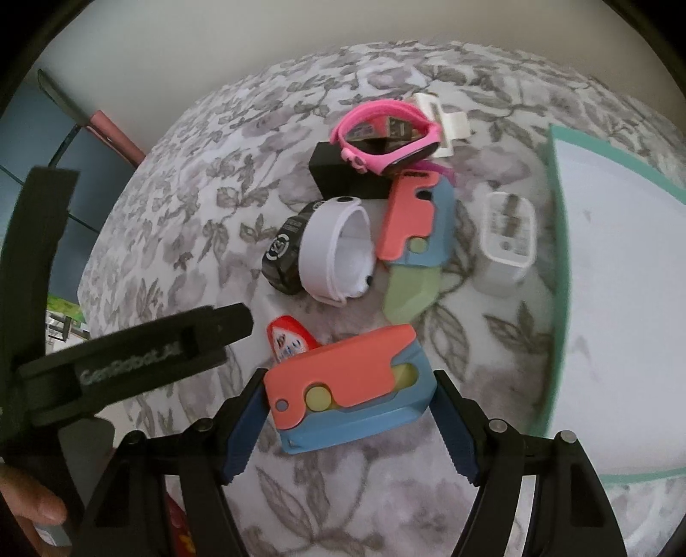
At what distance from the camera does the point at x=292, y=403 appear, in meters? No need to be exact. about 0.09 meters
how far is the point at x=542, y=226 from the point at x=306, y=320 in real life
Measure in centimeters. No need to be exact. about 17 centimeters
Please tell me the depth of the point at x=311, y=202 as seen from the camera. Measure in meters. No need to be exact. about 0.18 meters
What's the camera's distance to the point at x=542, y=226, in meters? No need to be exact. about 0.14 meters
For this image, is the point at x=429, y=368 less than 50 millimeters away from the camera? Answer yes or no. no
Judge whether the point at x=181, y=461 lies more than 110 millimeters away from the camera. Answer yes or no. no
